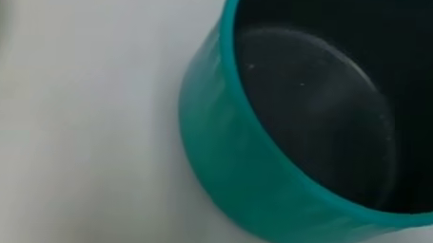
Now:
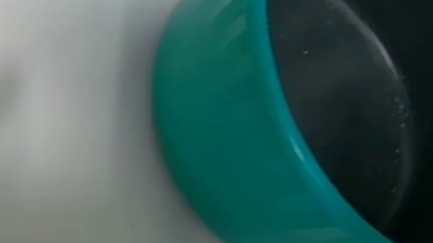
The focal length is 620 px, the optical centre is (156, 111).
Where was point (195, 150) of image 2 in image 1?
[206, 153]
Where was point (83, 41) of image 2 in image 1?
[127, 86]
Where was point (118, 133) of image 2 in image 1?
[155, 149]
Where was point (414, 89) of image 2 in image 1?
[396, 108]
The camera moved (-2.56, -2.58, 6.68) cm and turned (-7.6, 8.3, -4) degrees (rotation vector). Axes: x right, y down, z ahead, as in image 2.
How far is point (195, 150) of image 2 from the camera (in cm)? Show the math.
Same point in image 1: (206, 153)
Lens distortion: small
Corrected for the turn = (206, 153) rotated by (7.6, -8.3, 4) degrees = (116, 71)
Shift in x = 116 - 195 = -79 px
Pixels from centre = 116 - 156 = -40 px
Depth = (focal length · move right - pixels from centre · move ahead) / shift = (620 · (-2.56) - (-40) · 6.68) / (-79) = (-1587.2 - (-267.2)) / (-79) = -1320 / (-79) = 16.7 cm
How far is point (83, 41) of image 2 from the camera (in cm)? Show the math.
Same point in image 1: (127, 86)
Lens distortion: small
Corrected for the turn = (127, 86) rotated by (7.6, -8.3, 4) degrees = (39, -4)
Shift in y = -4 - 41 = -45 px
Pixels from centre = -4 - 111 = -115 px
Depth = (focal length · move down - pixels from centre · move ahead) / shift = (620 · (-2.58) - (-115) · 6.68) / (-45) = (-1599.6 - (-768.2)) / (-45) = -831.4 / (-45) = 18.5 cm
